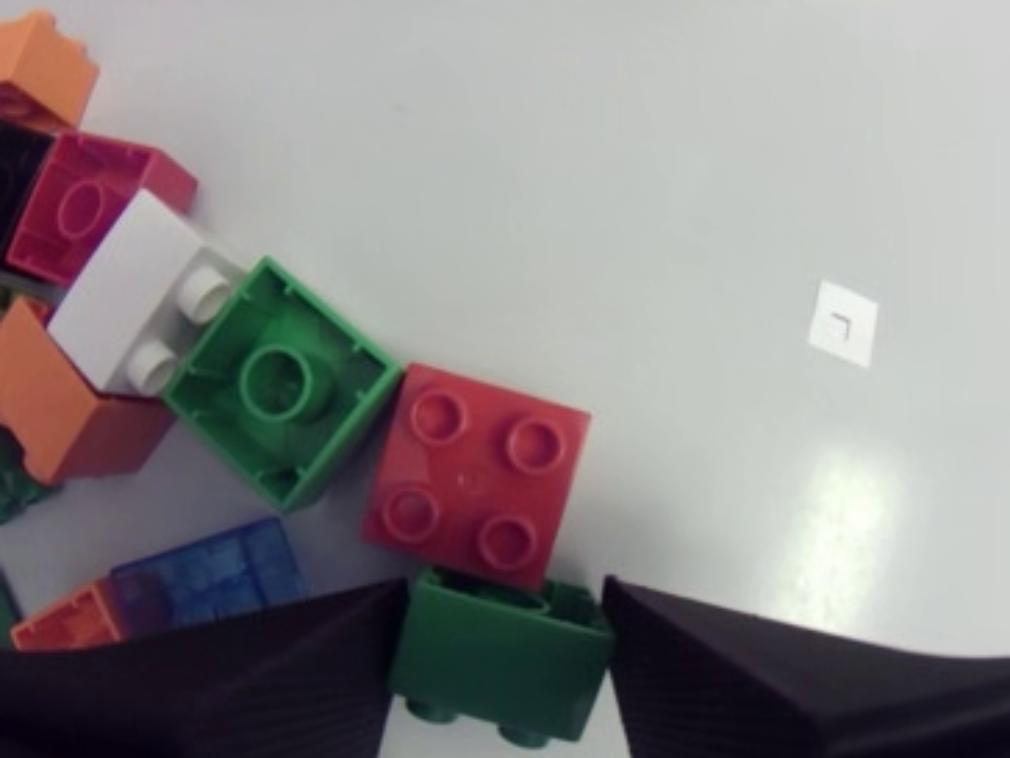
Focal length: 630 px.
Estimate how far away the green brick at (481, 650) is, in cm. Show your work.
True size ≈ 3.9 cm
Edges: (401, 632), (602, 677)
Size in the image = √((602 - 401)² + (677 - 632)²) = 206 px
Depth = focal length · true size / size in the image = 630 · 3.9 / 206 = 11.9 cm
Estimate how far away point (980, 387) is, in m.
0.12
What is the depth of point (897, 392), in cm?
12.2
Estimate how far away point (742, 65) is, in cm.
12.3
